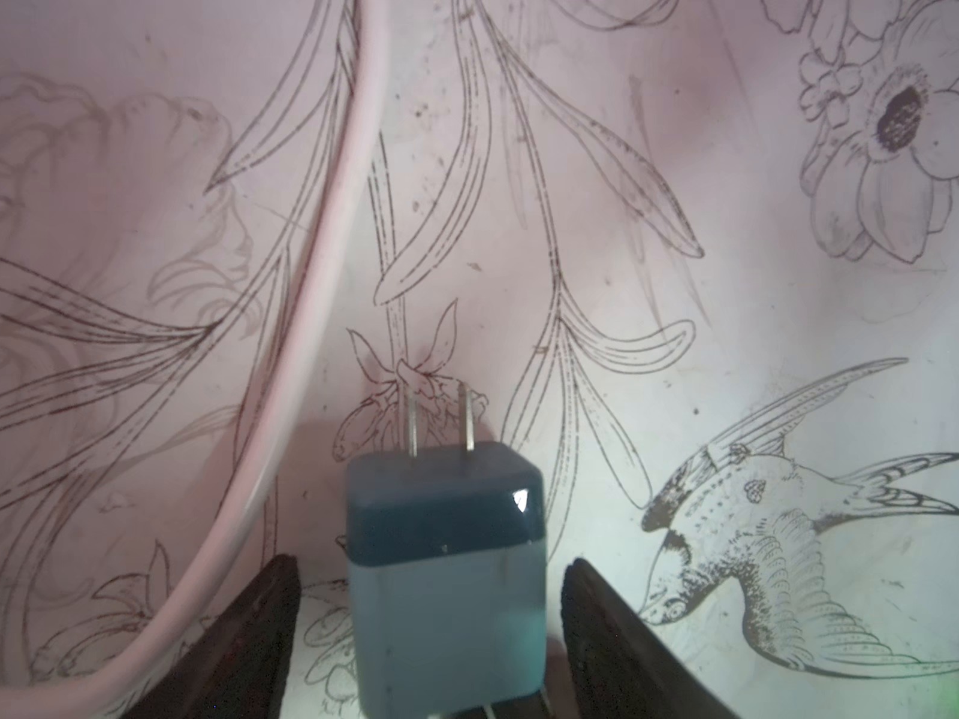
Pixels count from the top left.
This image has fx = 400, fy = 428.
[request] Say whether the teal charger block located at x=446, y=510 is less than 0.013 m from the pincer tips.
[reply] no
